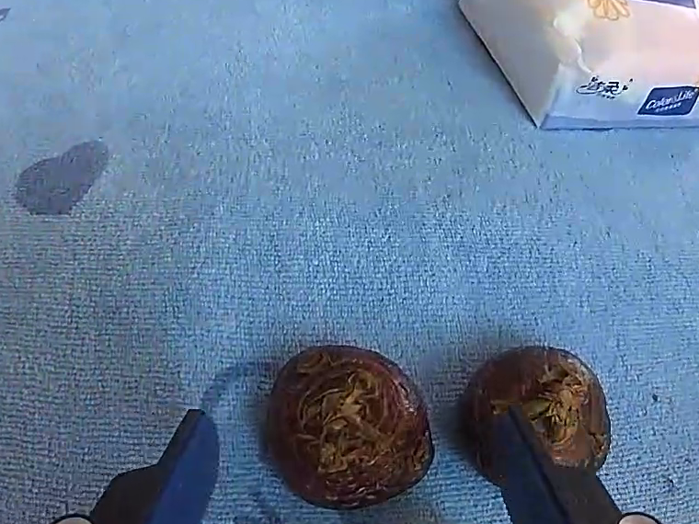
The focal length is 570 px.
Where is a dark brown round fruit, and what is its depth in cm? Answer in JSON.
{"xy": [348, 419], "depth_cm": 12.2}
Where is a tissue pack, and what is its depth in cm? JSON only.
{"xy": [592, 46], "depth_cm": 18.8}
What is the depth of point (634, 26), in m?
0.191
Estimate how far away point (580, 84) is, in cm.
19.3
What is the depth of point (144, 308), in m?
0.149
